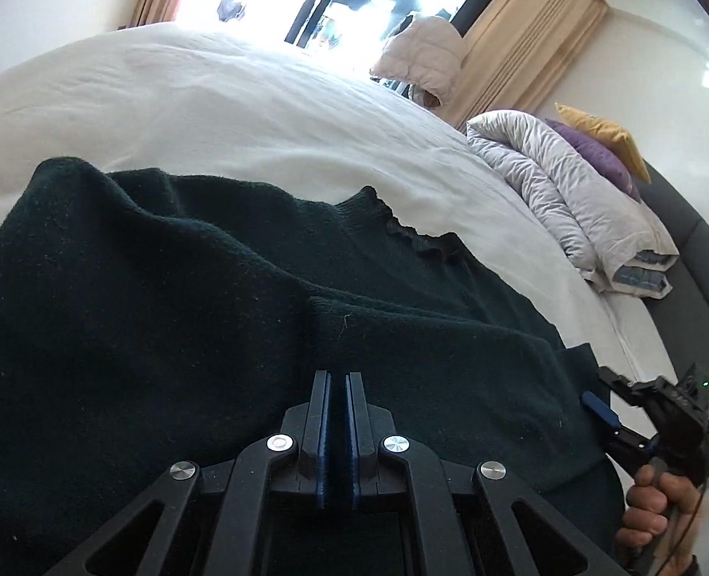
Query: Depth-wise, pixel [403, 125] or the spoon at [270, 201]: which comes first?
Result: not in frame
Query: Can you see a white bed?
Result: yes
